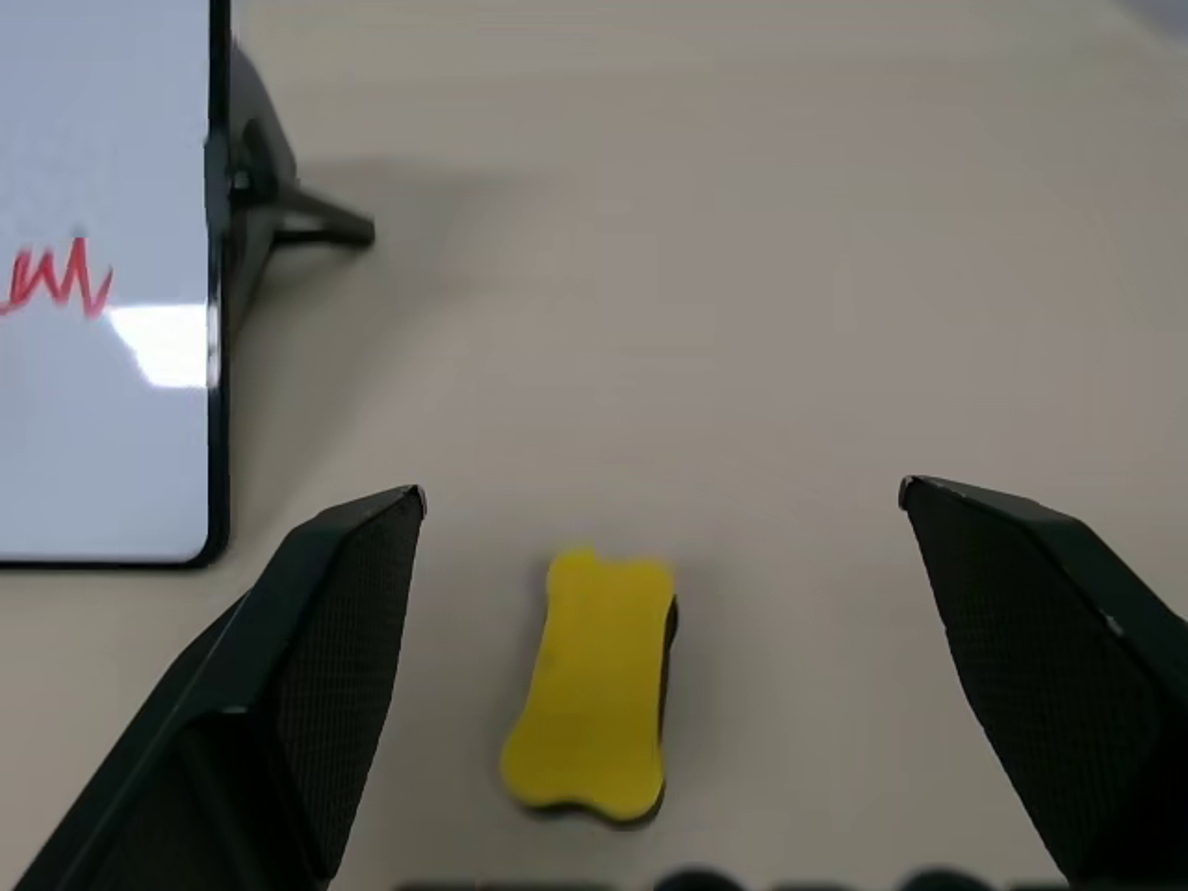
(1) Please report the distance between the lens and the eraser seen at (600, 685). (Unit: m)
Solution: The camera sees the eraser seen at (600, 685) at a depth of 0.184 m.
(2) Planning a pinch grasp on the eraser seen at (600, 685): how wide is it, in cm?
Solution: The width of the eraser seen at (600, 685) is 3.4 cm.
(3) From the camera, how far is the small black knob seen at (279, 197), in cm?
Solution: The distance between the lens and the small black knob seen at (279, 197) is 24.4 cm.
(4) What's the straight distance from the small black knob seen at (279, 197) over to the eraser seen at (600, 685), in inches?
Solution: distance from the small black knob seen at (279, 197) to the eraser seen at (600, 685) is roughly 7.4 in
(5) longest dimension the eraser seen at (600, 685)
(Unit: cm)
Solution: Measured along its longest side, the eraser seen at (600, 685) is about 6.3 cm.
